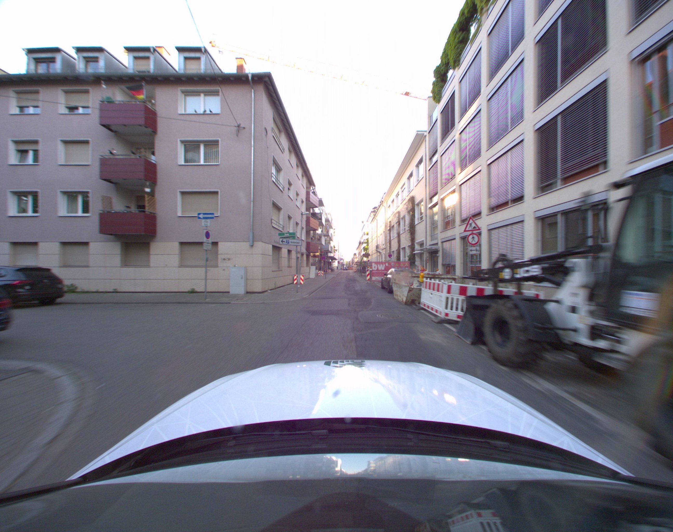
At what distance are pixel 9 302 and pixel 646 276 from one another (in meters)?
10.4

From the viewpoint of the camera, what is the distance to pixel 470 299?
514cm

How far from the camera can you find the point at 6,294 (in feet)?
17.0

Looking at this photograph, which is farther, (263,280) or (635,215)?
(263,280)

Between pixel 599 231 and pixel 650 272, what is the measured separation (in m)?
0.60

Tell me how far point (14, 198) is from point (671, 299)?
24.4m

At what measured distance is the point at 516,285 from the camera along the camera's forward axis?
5271 mm

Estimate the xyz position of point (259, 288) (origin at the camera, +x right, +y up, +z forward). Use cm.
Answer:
(-442, -126, 1358)

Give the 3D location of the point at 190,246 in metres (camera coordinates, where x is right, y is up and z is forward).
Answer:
(-8.31, 0.98, 13.88)

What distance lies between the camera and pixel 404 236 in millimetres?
31281

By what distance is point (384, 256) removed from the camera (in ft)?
158

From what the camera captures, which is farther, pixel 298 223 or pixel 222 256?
pixel 298 223

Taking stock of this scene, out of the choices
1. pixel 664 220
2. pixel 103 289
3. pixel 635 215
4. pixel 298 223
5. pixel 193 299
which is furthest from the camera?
pixel 298 223

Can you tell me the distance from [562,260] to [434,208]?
18774mm

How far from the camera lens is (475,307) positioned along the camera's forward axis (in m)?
4.92

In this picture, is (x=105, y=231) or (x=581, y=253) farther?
(x=105, y=231)

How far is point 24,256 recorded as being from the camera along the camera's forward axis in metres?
14.0

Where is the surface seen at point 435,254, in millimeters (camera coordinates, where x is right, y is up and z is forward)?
(7625, 795, 20419)

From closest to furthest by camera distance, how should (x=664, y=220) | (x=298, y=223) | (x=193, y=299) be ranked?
(x=664, y=220), (x=193, y=299), (x=298, y=223)

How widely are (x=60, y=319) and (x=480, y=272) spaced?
38.5 ft

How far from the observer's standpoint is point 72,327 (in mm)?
6513

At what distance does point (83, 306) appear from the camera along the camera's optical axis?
10449 mm

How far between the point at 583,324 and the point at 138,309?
40.9 ft
